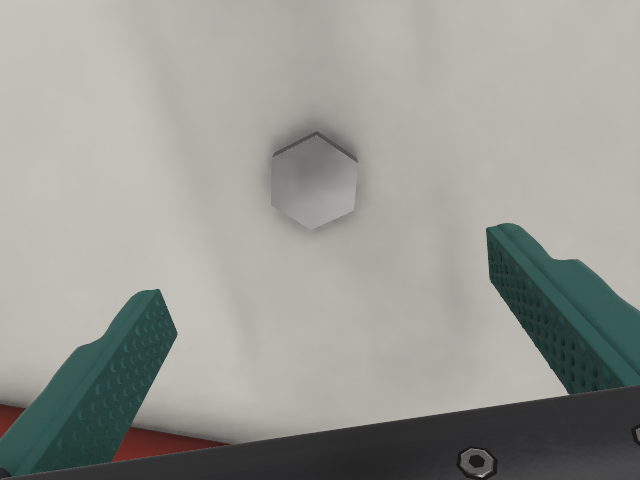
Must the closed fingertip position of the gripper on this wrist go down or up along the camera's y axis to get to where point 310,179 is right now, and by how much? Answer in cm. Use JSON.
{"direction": "up", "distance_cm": 4.6}

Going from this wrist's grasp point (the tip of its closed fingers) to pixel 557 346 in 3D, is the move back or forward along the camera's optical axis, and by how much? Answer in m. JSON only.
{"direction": "back", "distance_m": 0.050}

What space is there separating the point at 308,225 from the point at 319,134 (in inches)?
1.87

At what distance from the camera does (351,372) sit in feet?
0.947

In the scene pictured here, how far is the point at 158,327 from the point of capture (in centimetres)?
14.8

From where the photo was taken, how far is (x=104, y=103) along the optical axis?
22.3 cm

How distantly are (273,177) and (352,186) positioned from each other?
0.040 metres

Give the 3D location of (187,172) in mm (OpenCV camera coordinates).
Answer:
(-71, -36, 237)

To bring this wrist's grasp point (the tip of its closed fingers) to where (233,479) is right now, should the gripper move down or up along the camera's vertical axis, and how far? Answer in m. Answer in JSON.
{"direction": "down", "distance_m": 0.017}

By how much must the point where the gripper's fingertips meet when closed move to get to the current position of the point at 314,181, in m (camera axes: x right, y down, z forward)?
(-0.004, -0.045, 0.073)

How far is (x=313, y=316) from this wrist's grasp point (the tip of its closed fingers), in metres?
0.124

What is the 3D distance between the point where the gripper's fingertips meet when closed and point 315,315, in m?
0.124

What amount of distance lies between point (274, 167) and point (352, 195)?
0.138 ft

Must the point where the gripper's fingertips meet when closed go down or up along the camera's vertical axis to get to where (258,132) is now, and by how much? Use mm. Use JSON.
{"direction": "up", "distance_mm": 70}

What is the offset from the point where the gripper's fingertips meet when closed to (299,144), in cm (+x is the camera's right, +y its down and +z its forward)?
(-1.1, -6.2, 6.6)

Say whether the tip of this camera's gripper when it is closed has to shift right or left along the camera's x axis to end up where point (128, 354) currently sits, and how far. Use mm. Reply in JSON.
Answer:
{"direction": "left", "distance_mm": 56}

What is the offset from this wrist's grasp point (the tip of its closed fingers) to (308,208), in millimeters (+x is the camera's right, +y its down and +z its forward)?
(-7, -31, 79)

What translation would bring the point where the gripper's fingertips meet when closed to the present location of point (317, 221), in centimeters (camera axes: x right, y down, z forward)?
(-0.2, -2.5, 8.2)

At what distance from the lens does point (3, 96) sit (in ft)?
0.730

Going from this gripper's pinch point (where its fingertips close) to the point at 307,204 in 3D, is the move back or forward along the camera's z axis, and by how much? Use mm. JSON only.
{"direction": "forward", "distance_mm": 78}
